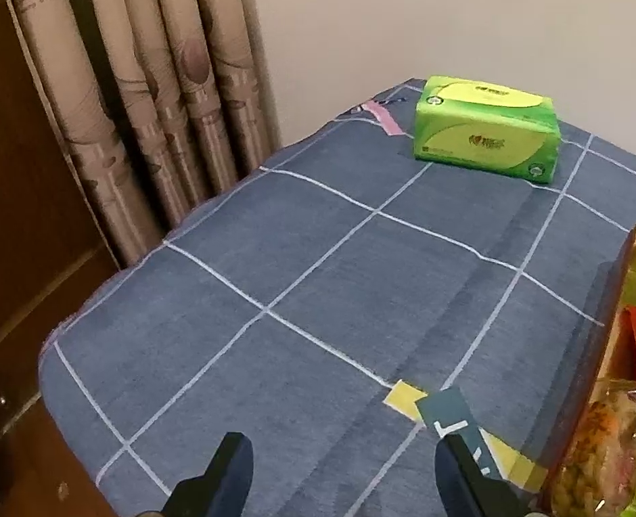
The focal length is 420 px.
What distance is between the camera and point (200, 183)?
32.09 inches

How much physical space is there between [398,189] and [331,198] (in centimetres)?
5.9

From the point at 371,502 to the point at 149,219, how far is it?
709 mm

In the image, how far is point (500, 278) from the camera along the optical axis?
26.8 centimetres

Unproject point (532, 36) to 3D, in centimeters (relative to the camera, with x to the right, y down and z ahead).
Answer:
(25.5, -29.0, 41.5)

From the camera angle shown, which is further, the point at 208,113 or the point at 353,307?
the point at 208,113

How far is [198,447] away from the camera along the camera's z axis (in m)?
0.205

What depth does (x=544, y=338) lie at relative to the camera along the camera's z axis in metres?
0.230

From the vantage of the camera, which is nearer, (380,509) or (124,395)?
(380,509)

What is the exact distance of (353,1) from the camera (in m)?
0.558

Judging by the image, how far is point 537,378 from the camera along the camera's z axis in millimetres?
212

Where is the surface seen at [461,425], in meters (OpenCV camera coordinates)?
(0.076, 0.087, 0.197)

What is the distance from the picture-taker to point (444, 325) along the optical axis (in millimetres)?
246

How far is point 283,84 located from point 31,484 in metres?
1.016

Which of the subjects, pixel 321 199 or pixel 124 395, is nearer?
pixel 124 395

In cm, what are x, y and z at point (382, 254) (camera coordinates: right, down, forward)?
(4.6, -0.3, 29.7)

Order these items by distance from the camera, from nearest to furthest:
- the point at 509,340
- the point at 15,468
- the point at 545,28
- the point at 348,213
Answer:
the point at 509,340
the point at 348,213
the point at 545,28
the point at 15,468

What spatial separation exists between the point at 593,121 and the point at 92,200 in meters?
0.777

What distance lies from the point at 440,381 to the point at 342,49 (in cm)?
59.0

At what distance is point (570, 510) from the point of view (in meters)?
0.127

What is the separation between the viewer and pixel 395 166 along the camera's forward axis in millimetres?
379

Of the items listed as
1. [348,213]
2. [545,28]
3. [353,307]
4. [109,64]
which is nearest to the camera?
[353,307]

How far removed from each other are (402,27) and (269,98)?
1.196ft
